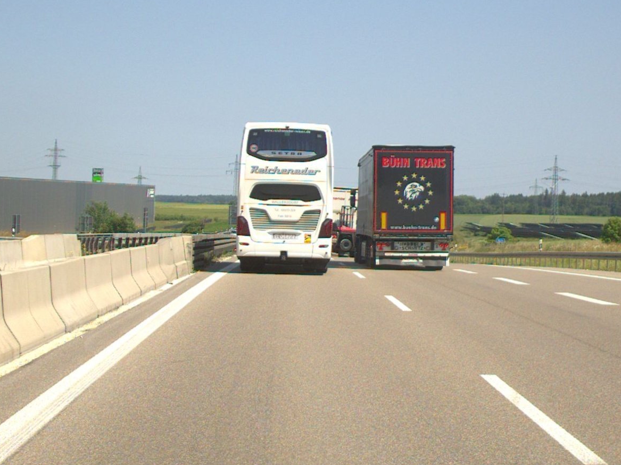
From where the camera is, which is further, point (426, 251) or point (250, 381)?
point (426, 251)

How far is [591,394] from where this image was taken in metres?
15.4

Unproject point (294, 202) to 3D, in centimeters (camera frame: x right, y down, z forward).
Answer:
(-42, -77, 4653)

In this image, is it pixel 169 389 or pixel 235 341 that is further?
pixel 235 341

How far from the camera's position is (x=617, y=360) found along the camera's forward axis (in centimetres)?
1902

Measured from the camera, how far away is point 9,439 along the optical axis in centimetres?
1198

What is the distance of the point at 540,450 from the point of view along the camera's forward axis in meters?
11.7

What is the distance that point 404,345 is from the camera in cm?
2107

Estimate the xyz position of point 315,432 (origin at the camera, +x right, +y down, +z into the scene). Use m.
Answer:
(0.03, 1.38, 12.59)

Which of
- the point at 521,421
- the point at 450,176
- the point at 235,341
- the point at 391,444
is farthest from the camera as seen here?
the point at 450,176

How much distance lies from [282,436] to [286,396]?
2725mm

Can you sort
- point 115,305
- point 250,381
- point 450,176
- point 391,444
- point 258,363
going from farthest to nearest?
point 450,176 → point 115,305 → point 258,363 → point 250,381 → point 391,444

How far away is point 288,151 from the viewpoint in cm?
4664

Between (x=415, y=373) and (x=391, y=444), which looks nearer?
(x=391, y=444)

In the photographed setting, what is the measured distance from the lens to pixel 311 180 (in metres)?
46.7

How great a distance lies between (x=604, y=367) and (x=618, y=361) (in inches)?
32.9

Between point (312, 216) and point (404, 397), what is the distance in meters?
31.7

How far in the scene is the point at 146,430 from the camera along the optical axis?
12536 millimetres

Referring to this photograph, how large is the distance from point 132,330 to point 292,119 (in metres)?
24.3

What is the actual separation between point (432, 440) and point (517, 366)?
6027 mm

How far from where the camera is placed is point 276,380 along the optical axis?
53.7 feet

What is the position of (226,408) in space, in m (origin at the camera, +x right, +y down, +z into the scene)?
(-0.64, 1.34, 14.01)

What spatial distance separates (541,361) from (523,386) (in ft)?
9.59
